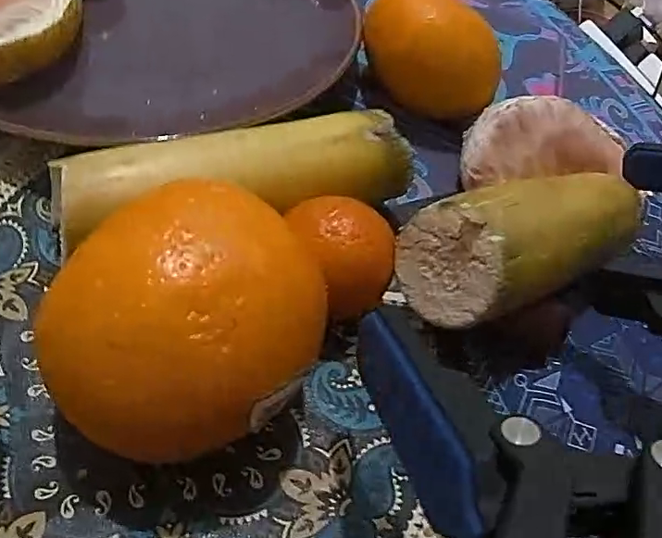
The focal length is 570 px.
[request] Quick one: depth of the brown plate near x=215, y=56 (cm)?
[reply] 23
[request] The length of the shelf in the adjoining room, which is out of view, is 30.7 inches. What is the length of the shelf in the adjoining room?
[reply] The shelf in the adjoining room is 30.7 inches long.
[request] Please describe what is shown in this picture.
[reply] The picture shows whole orange citrus fruits, a peeled citrus piece and two yellowish-green cylindrical pieces on a patterned cloth, with part of a plate behind them and a black and blue gripper at the right.
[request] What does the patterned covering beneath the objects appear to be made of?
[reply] The patterned covering appears to be made of fabric.
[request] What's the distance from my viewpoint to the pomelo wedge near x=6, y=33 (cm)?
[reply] 17
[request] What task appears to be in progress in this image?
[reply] Picking up or sorting food items
